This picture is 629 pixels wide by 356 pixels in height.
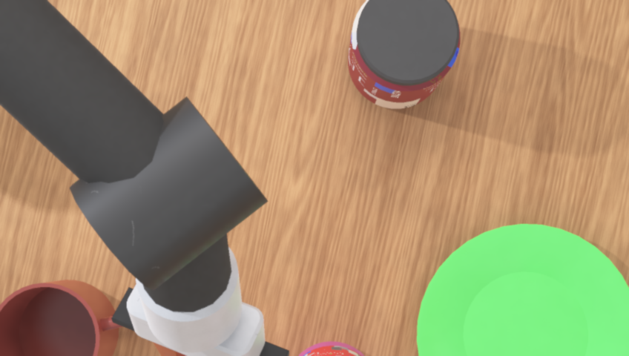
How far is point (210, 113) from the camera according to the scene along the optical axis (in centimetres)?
91.4

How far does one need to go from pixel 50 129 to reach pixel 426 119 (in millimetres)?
549

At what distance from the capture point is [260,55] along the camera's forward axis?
0.917m

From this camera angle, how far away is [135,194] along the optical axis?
402mm

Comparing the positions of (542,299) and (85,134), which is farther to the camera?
(542,299)

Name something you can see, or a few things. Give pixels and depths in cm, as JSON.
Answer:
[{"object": "mug", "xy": [58, 321], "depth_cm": 89.9}]

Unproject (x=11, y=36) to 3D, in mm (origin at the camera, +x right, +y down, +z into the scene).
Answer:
(-108, -51, 388)

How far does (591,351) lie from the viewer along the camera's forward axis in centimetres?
89.6

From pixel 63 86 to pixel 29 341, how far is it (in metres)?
0.551

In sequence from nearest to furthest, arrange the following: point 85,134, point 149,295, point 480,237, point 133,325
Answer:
point 85,134 < point 149,295 < point 133,325 < point 480,237

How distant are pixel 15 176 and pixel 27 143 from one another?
0.095ft

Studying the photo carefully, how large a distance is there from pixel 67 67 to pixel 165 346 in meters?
0.194

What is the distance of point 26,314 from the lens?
2.952 feet

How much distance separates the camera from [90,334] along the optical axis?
35.38 inches

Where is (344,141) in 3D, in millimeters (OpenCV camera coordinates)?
(25, -31, 912)

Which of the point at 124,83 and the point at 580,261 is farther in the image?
the point at 580,261

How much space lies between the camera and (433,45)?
2.585ft

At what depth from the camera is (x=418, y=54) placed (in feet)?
2.583
